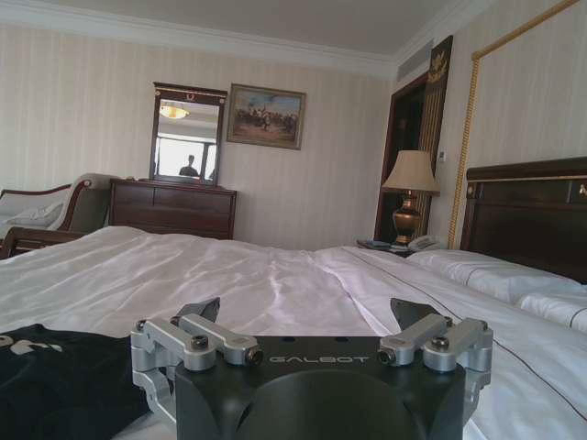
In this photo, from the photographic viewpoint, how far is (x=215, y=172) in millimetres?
3619

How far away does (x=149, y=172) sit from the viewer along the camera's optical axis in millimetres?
3537

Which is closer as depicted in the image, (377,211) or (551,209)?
(551,209)

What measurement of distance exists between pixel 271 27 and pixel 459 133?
79.27 inches

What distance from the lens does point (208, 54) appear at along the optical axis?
353.4cm

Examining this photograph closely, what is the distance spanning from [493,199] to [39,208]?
3429 mm

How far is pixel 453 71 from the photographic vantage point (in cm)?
259.9

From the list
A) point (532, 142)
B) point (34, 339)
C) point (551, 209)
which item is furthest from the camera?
point (532, 142)

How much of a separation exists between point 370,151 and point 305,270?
2.701 metres

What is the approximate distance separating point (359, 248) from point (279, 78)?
2536 mm

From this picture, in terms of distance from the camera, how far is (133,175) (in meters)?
3.551

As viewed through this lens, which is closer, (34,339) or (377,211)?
(34,339)

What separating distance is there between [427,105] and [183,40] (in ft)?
7.861

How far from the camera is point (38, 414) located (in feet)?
1.389

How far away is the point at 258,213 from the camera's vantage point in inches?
147.14

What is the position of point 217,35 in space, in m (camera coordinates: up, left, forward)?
(1.862, 0.703, 3.517)

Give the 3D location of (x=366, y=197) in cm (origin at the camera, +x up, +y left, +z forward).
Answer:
(27.5, -83.2, 384.9)

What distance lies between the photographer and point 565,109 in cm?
159.9

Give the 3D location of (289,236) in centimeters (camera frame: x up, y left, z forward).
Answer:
(-14.6, -0.5, 379.7)

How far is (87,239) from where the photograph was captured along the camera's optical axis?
143.3cm

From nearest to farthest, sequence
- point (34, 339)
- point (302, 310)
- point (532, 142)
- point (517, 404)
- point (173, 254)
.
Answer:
1. point (517, 404)
2. point (34, 339)
3. point (302, 310)
4. point (173, 254)
5. point (532, 142)

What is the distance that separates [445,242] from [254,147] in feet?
6.832

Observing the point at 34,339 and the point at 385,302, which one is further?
the point at 385,302
